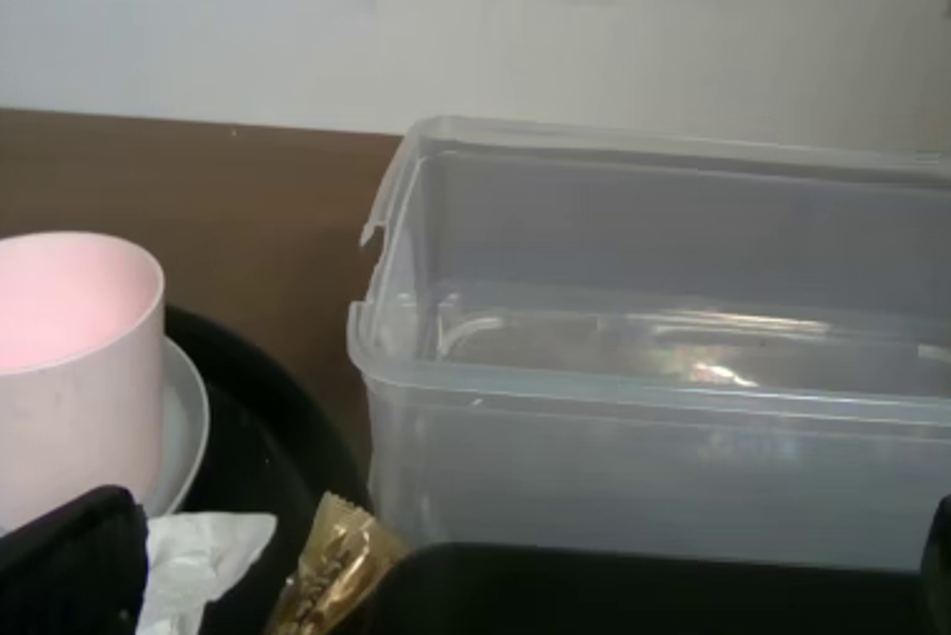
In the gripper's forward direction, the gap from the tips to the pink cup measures 18.3 centimeters.
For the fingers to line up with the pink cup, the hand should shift 18.6 centimeters to the left.
